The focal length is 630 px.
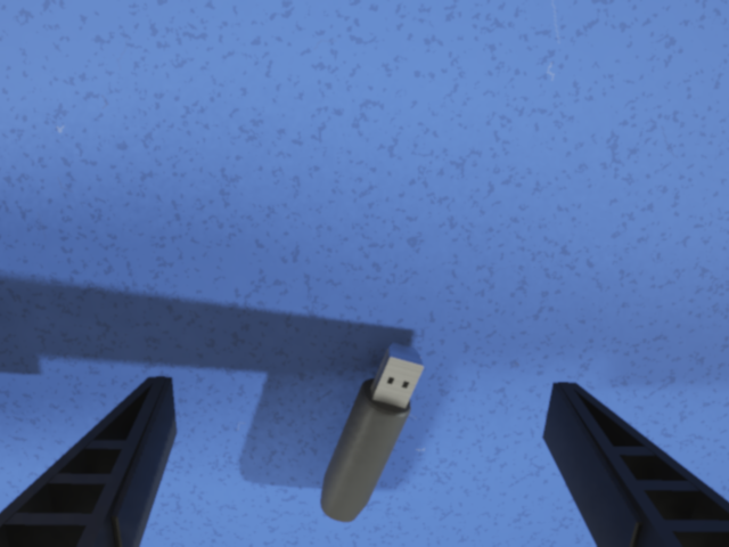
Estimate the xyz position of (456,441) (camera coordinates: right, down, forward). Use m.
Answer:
(0.023, 0.043, 0.163)

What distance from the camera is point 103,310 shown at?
14.2 centimetres

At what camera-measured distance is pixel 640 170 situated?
135 mm

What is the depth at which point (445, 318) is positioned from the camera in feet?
0.483

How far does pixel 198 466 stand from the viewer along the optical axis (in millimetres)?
162

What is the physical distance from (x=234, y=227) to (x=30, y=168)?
0.142 feet

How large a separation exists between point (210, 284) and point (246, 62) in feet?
0.160

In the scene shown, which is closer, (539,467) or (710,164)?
(710,164)

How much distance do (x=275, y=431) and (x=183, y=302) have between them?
4.1cm

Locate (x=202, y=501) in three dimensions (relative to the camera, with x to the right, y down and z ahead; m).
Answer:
(-0.044, 0.061, 0.168)

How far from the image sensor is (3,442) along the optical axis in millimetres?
156

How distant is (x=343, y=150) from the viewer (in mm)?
129

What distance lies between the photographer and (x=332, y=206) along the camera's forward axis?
13.4 centimetres

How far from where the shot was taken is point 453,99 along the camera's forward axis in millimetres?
126

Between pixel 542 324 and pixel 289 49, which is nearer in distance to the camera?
pixel 289 49

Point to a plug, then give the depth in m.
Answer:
[370, 434], 0.144 m
